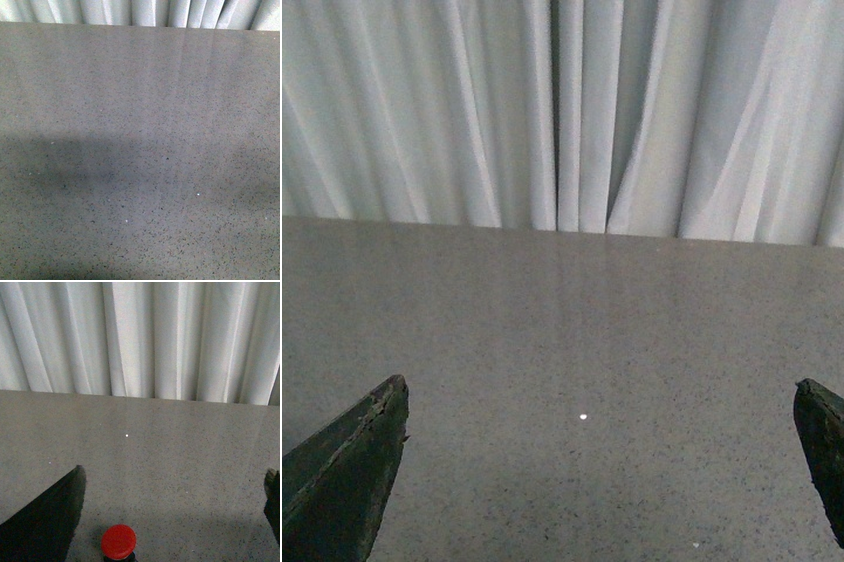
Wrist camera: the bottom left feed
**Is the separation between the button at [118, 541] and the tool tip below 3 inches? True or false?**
false

